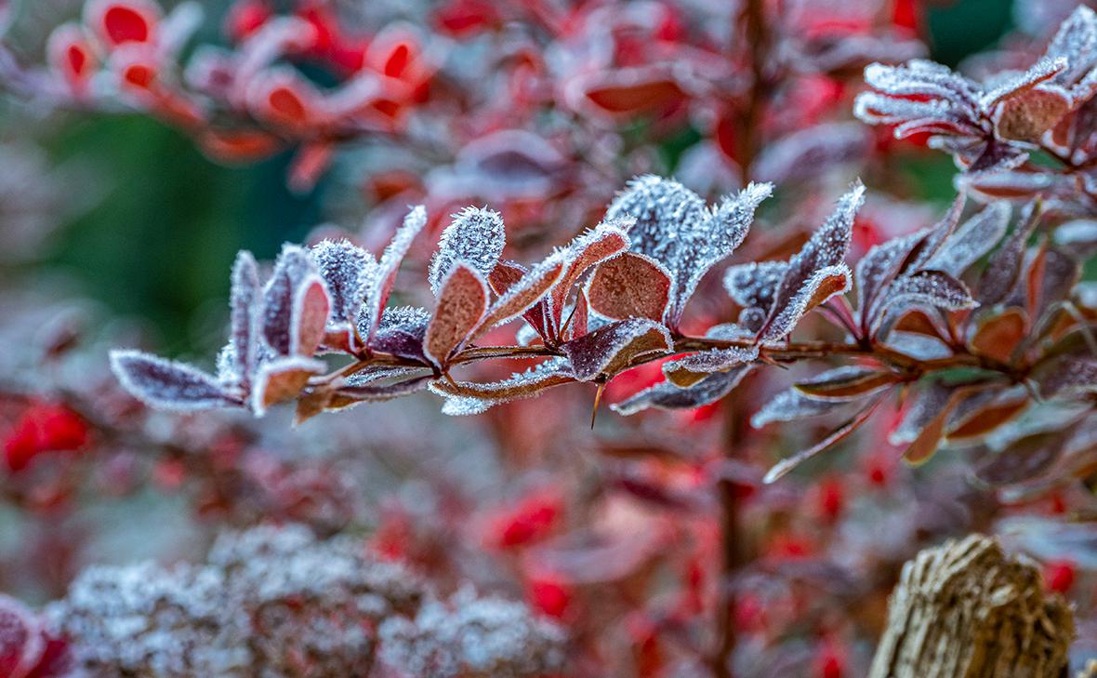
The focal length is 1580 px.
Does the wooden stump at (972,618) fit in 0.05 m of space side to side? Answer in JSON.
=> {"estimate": true}
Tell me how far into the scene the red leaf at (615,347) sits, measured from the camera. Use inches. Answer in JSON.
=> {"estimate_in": 9.9}
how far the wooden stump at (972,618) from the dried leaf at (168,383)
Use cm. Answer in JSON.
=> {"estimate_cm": 16.2}
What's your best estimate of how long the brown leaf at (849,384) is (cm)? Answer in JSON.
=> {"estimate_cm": 2.0}
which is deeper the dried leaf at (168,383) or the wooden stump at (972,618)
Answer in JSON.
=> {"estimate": "wooden stump"}
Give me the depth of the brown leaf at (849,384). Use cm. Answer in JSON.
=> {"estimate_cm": 30.1}
